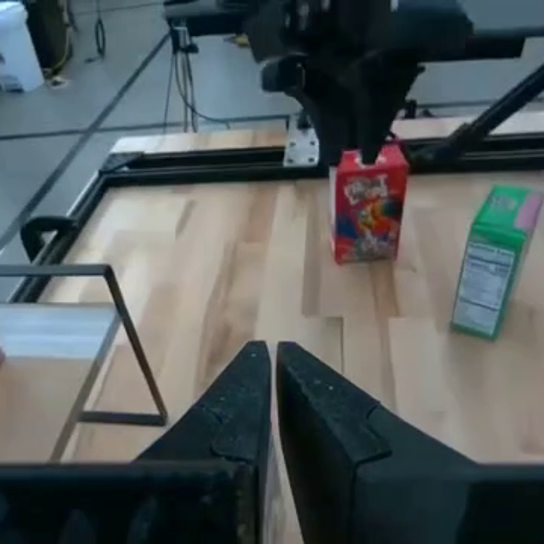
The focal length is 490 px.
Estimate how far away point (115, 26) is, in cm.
507.7
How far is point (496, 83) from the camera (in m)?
2.677
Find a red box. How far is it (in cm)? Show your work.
Location: (366, 183)
Opposite edges: (331, 203), (402, 203)
Apparent size = 402 - 331 = 71 px
Actual size ~ 7.4 cm
Distance from the camera = focal length * actual size / apparent size = 490 * 7.4 / 71 = 51.1 cm
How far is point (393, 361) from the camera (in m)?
0.450
